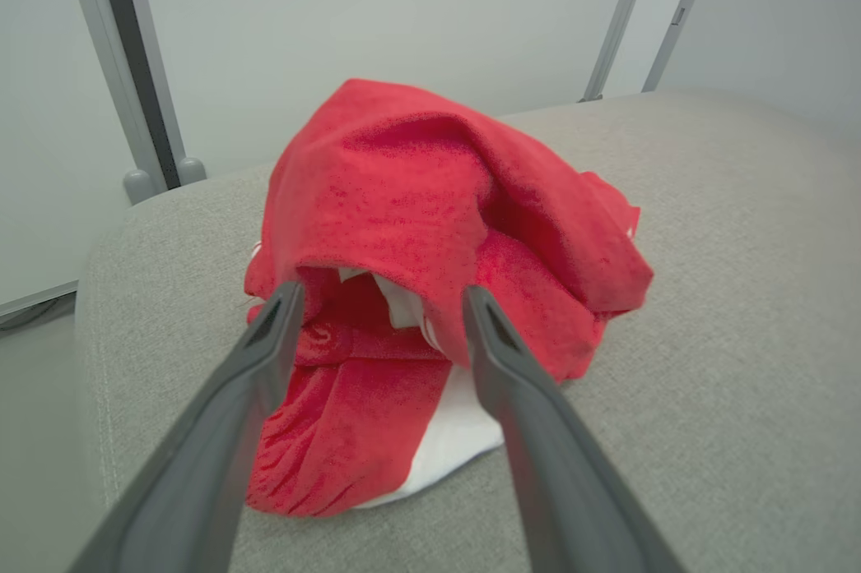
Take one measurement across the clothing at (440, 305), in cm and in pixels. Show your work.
Physical size: about 14.2 cm
Edge pixels: (392, 498), (488, 118)
Apparent size = sqrt((488 - 392)^2 + (498 - 118)^2) = 392 px
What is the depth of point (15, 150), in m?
0.501
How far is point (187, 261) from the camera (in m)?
0.285
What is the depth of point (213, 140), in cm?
64.7
